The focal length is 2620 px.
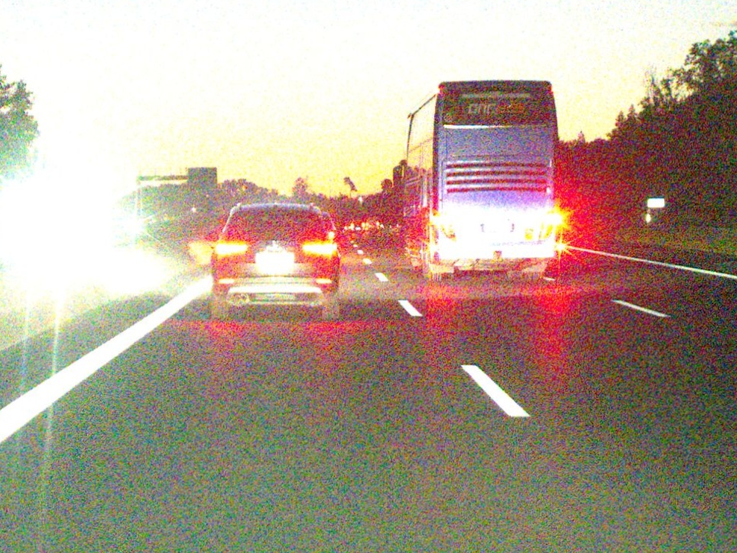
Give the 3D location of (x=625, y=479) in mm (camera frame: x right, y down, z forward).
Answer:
(1428, 1119, 14591)

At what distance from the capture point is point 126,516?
12.7 meters

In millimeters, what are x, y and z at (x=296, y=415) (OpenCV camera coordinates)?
(-522, 998, 18935)

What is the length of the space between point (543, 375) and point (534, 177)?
27597 mm

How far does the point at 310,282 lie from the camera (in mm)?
33614

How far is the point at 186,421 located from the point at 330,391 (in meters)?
3.04

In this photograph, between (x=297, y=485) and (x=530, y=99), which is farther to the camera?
(x=530, y=99)

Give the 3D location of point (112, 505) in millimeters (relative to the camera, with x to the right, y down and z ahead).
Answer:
(-1311, 1165, 13408)

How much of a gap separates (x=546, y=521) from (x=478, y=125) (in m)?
38.4

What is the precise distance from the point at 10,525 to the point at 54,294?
2022 cm

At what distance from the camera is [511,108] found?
50888mm

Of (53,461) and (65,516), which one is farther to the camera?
(53,461)

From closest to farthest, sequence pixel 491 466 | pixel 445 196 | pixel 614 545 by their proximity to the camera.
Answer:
pixel 614 545 → pixel 491 466 → pixel 445 196

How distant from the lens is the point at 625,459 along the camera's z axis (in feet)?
51.1

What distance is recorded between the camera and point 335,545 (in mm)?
11614

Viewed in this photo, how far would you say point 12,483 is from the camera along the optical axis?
1414cm

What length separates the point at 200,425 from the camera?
59.1 feet

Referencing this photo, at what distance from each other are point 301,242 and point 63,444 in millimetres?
17099

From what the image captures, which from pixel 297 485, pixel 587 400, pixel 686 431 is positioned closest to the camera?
pixel 297 485

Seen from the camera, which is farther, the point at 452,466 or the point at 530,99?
the point at 530,99

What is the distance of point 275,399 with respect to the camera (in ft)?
66.1

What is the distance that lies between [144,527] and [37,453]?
3.82 m

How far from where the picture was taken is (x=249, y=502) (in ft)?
44.2
